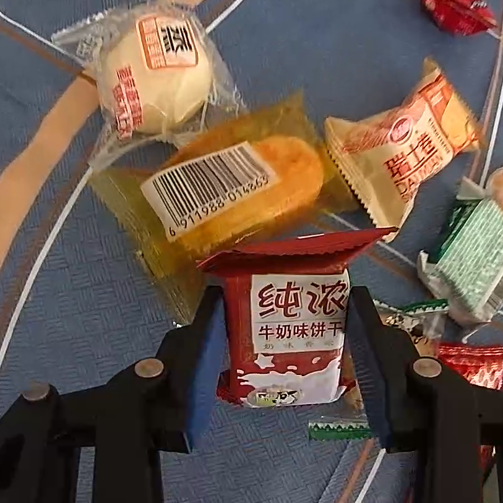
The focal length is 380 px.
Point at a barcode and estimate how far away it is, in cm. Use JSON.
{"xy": [190, 192], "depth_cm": 13.8}
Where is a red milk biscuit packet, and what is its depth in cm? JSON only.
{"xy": [286, 292], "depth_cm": 11.1}
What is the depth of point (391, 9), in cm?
25.0
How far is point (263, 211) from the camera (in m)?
0.15
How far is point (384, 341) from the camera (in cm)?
8.9
